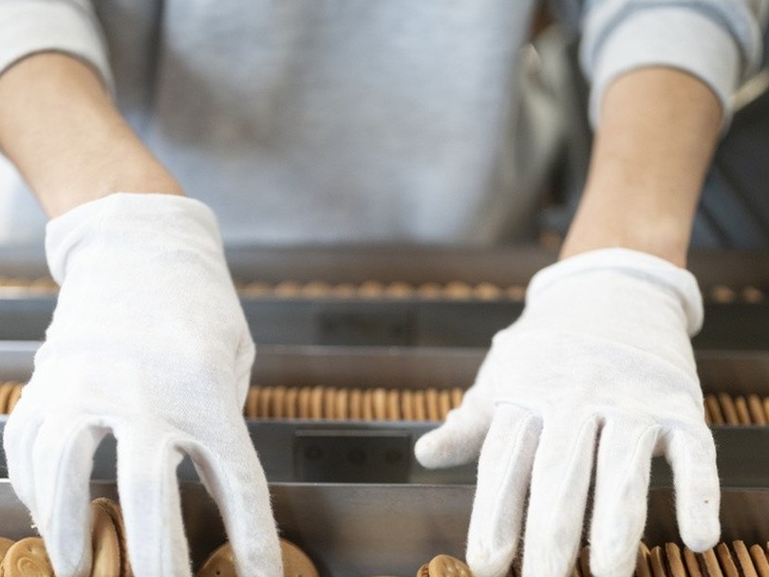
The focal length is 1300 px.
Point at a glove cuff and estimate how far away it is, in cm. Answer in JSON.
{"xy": [628, 270], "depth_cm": 71.2}
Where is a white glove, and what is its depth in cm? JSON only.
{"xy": [140, 390], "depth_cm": 60.2}
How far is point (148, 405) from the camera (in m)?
0.597
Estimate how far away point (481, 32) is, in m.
0.920
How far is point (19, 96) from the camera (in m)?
0.758
